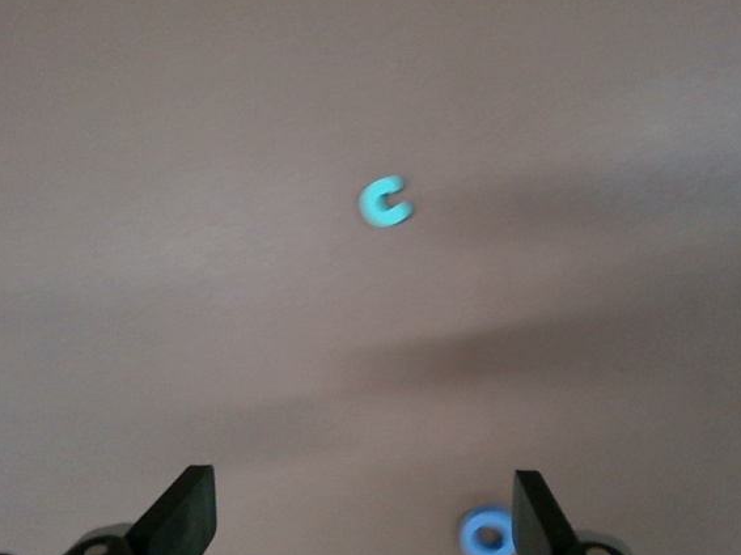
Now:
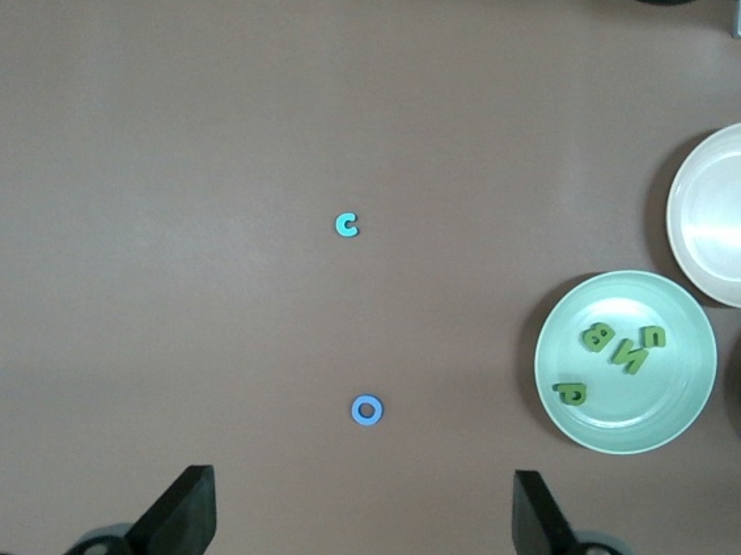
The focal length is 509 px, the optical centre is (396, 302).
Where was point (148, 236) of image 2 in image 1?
[4, 310]
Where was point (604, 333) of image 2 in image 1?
out of view
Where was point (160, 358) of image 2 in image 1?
[84, 514]
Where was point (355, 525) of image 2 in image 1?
out of view
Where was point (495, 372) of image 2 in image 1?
[700, 442]
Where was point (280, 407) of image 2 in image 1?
out of view
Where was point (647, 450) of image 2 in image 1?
out of view
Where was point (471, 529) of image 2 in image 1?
out of view
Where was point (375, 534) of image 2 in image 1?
out of view
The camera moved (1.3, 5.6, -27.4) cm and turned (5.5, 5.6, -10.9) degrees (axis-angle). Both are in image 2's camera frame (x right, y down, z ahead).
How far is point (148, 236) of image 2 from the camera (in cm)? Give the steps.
Match in image 1: (4, 310)
Lens distortion: small
Corrected for the turn = (4, 310) rotated by (-5.5, -5.6, 10.9) degrees = (-80, 276)
Shift in x = -80 - 148 = -228 px
Pixels from centre = -80 - 396 = -476 px
Depth = (focal length · move right - pixels from centre · move ahead) / shift = (509 · 1.3 - (-476) · (-27.4)) / (-228) = (661.7 - 13042.4) / (-228) = -12380.7 / (-228) = 54.3 cm
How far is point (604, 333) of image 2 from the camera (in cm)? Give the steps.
Match in image 1: out of view, so can't triangulate
Depth ≈ 55.6 cm
